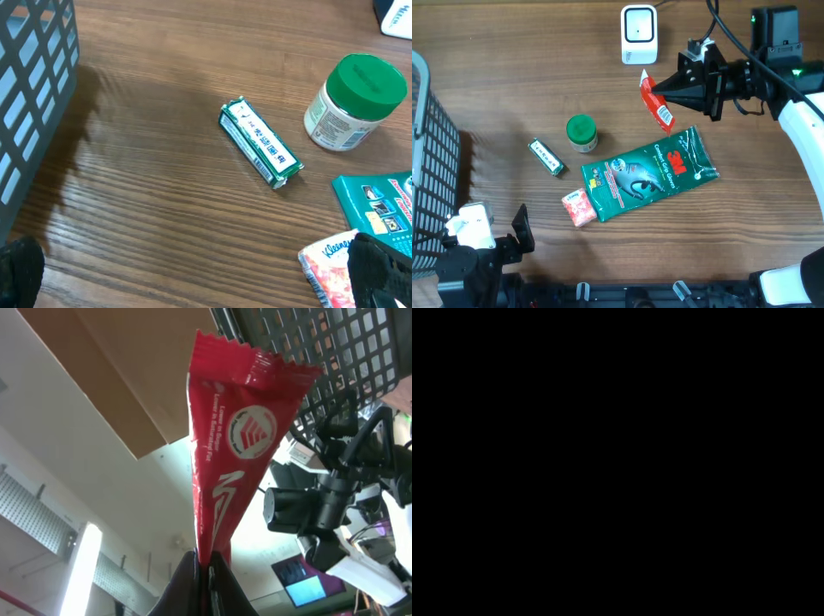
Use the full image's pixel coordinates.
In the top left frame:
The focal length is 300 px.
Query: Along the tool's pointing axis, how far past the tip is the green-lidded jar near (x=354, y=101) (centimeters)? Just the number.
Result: 18.4
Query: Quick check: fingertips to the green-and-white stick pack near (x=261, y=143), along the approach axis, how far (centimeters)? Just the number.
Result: 18.9
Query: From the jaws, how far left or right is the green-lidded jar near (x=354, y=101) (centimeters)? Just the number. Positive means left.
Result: -14.0
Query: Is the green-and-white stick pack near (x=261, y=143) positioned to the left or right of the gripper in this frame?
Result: right
